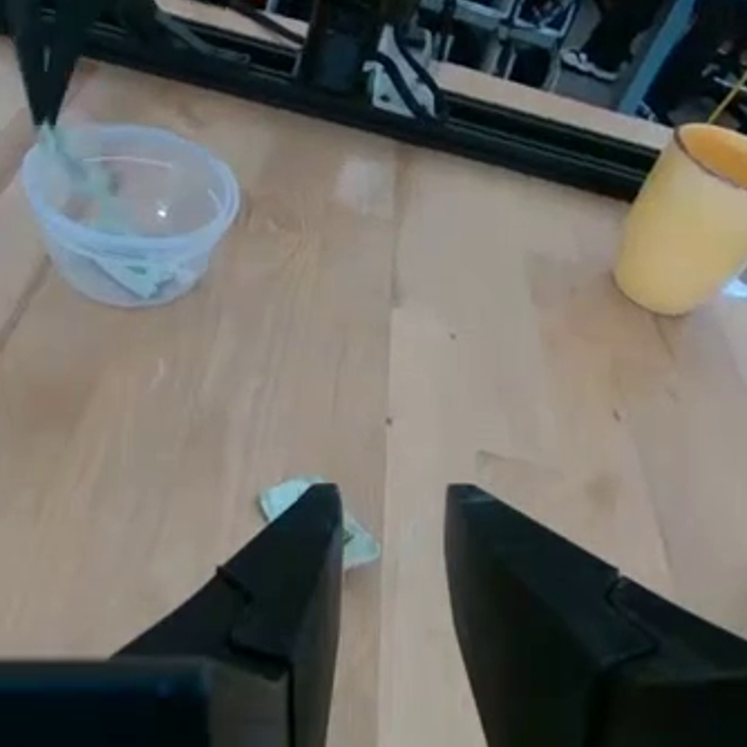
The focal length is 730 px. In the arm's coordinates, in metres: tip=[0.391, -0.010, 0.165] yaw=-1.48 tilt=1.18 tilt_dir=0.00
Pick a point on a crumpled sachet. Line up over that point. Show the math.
Crumpled sachet: pixel (358, 549)
Spot straight below the gripper: below the image
Error right in the image ≈ 0.041 m
Error up in the image ≈ 0.105 m
Image right, in the arm's axes = (cos(yaw), sin(yaw)) = (cos(-1.48), sin(-1.48)) = (0.091, -0.996)
Image up, in the arm's axes = (-sin(yaw), cos(yaw)) = (0.996, 0.091)
Move = error right × image right + error up × image up = 0.041 × (0.091, -0.996) + 0.105 × (0.996, 0.091) = (0.108, -0.031) m
Goal = tip + move = (0.391, -0.010) + (0.108, -0.031) = (0.499, -0.041) m
Length of the move = √(0.108² + (-0.031)²) = 0.112 m
Lined up already (within 0.02 m)? 0.112 ≥ 0.02, so no
